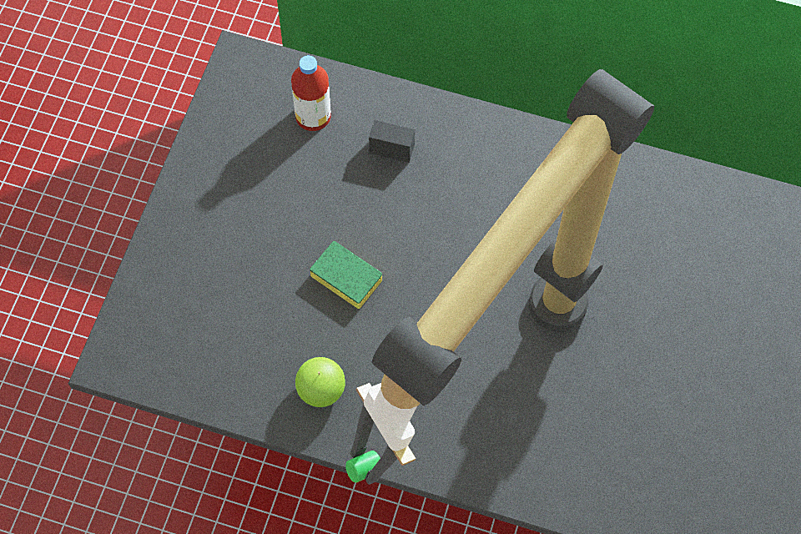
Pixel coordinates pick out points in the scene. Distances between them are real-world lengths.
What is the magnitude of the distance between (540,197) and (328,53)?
59.07 inches

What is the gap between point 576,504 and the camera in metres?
2.263

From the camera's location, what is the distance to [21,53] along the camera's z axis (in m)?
3.332

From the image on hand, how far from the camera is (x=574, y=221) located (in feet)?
6.695

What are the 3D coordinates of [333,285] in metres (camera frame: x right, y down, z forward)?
(-0.117, 0.033, 2.389)

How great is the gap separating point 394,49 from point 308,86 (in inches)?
26.01

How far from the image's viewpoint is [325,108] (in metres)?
2.502

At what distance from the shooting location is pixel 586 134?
1.756 m

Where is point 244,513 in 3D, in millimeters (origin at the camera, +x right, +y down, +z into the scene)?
(-325, 514, 2871)

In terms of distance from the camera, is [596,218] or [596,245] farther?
[596,245]

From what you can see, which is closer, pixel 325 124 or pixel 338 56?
pixel 325 124

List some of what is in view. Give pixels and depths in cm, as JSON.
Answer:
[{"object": "cylinder", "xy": [361, 465], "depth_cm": 194.0}, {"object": "sponge", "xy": [346, 274], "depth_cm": 239.8}]

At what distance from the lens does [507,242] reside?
1.732 meters

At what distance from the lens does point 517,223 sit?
1.737 meters

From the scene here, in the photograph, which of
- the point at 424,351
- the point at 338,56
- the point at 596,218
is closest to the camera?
the point at 424,351

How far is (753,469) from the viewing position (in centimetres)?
229.1

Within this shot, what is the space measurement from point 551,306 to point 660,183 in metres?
0.347

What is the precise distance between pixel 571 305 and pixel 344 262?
40.1cm
